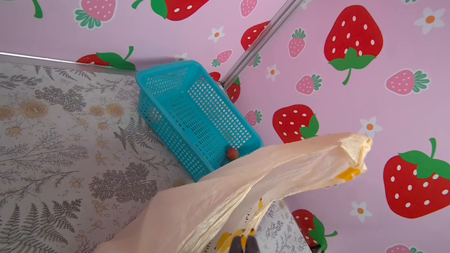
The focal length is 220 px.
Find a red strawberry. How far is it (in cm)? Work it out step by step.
Location: (353, 44)
Opposite edges: (334, 23), (369, 63)
Span in pixels = √((369 − 334)² + (63 − 23)²) = 53 px
Actual span ≈ 16.8 cm
Depth = focal length × actual span / span in pixels = 220 × 16.8 / 53 = 69.7 cm
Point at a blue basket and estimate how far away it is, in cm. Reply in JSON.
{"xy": [185, 107], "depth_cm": 70.7}
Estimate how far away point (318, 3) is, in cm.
74.7
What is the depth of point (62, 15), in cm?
45.8
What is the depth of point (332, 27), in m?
0.723
